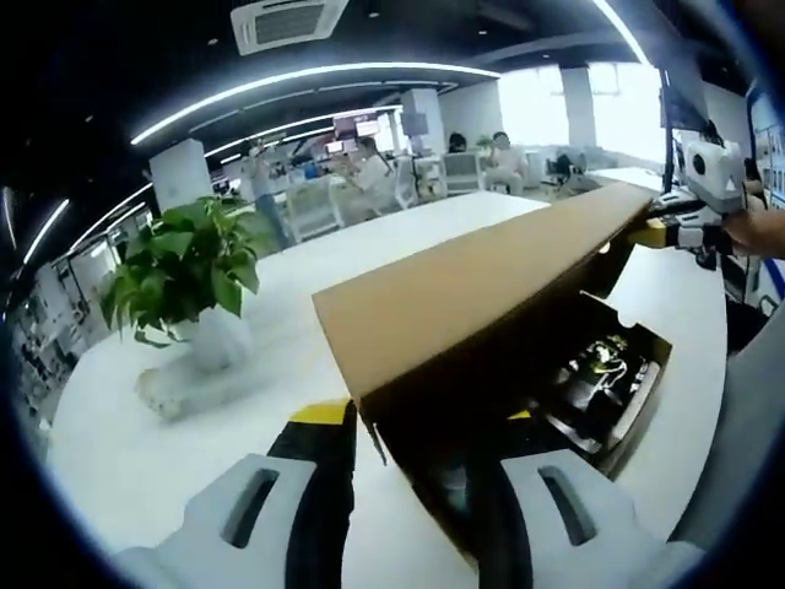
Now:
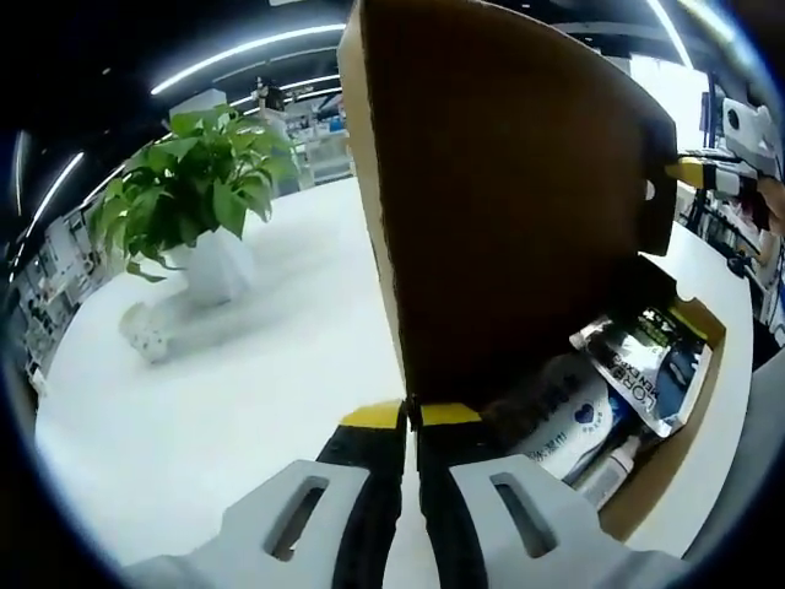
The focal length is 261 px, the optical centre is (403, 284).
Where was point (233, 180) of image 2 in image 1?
[223, 259]
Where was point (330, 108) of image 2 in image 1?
[304, 153]
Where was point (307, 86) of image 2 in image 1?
[280, 132]
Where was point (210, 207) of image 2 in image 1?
[208, 289]
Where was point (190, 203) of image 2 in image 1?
[190, 284]
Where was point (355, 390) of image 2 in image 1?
hidden
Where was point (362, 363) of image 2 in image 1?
hidden
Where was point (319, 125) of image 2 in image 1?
[294, 172]
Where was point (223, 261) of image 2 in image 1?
[223, 331]
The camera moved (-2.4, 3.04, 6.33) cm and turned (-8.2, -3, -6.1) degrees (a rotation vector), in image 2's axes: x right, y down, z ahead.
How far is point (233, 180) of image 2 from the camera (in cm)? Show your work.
Same point in image 1: (223, 259)
Lens distortion: too large to triangulate
Depth ≈ 29.2 cm
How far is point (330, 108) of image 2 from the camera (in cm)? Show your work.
Same point in image 1: (304, 153)
Lens distortion: too large to triangulate
Depth ≈ 487.1 cm
